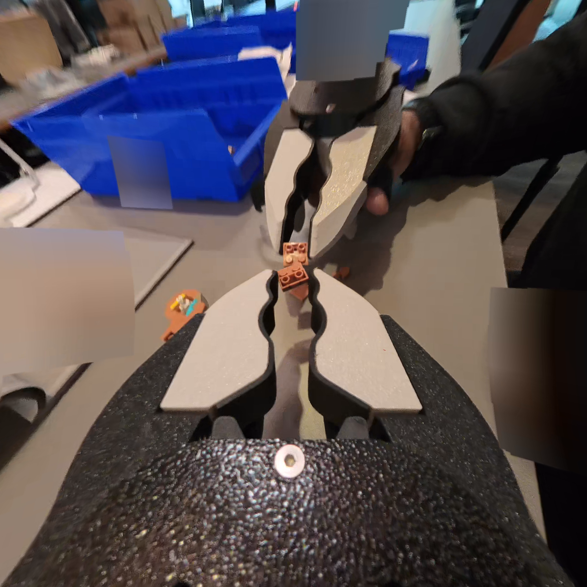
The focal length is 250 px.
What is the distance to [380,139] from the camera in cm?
15.4

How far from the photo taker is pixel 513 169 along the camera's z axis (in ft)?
5.095

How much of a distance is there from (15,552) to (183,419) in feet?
0.602

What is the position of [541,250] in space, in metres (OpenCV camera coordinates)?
(0.221, -0.038, 0.220)

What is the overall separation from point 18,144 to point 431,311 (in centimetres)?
233.4

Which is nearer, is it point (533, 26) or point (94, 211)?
point (94, 211)

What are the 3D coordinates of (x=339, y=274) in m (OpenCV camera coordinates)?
(0.041, -0.017, 0.217)

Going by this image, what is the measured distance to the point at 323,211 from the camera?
0.152 metres

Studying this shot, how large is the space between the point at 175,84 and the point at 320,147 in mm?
380

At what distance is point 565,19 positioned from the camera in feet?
8.396

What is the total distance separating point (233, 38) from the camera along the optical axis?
481 mm

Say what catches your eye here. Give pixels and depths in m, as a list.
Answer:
- grey bench [413,254]: 0.229 m
- small brown stud brick [293,278]: 0.140 m

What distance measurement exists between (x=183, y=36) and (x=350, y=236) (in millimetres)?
668

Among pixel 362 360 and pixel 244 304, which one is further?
pixel 244 304

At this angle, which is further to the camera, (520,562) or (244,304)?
(244,304)

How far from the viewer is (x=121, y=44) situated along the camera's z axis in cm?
183.8

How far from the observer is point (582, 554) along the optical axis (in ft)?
0.379

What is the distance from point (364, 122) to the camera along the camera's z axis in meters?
0.161
